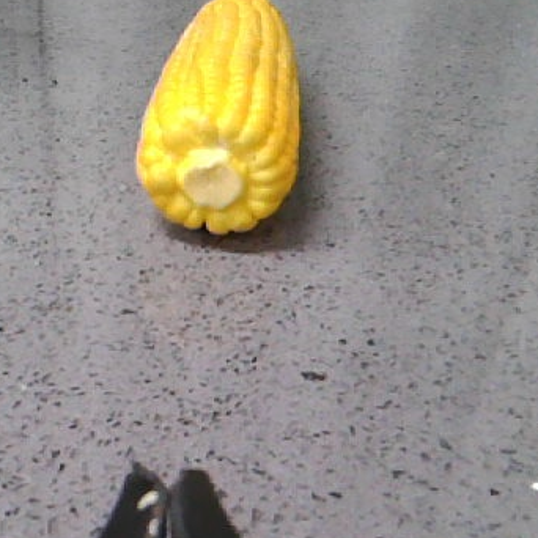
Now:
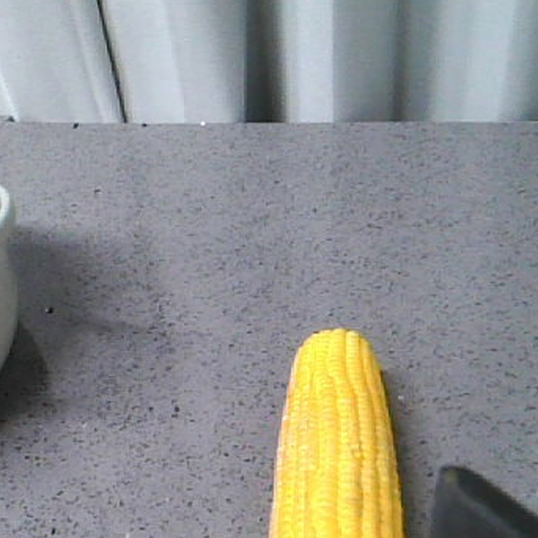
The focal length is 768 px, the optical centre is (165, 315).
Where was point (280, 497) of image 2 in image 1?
[165, 70]
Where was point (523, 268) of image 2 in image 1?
[437, 28]
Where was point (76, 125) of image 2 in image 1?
out of view
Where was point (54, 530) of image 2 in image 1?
out of view
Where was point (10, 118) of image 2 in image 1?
out of view
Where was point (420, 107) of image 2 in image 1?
out of view
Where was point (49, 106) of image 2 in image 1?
out of view
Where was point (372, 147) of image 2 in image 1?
out of view
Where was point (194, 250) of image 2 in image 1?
out of view
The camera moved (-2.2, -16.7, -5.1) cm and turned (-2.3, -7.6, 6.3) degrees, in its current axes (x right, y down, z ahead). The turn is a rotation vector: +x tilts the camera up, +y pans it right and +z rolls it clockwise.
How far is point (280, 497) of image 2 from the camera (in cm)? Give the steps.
Same point in image 1: (165, 70)
Lens distortion: small
Without the rotation = (165, 70) rotated by (2.3, 7.6, -6.3) degrees = (239, 30)
Shift in y = 30 − 497 = -467 px
Pixels from centre = 30 − 315 = -285 px
Depth = (focal length × move down − pixels from centre × move ahead) / shift = (768 × (-16.7) − (-285) × (-5.1)) / (-467) = (-12825.6 − 1453.5) / (-467) = -14279.1 / (-467) = 30.6 cm
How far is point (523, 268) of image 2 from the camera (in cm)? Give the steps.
Same point in image 1: (437, 28)
Lens distortion: small
Without the rotation = (437, 28) rotated by (2.3, 7.6, -6.3) degrees = (525, -61)
Shift in y = -61 − 268 = -329 px
Pixels from centre = -61 − 315 = -376 px
Depth = (focal length × move down − pixels from centre × move ahead) / shift = (768 × (-16.7) − (-376) × (-5.1)) / (-329) = (-12825.6 − 1917.6) / (-329) = -14743.2 / (-329) = 44.8 cm
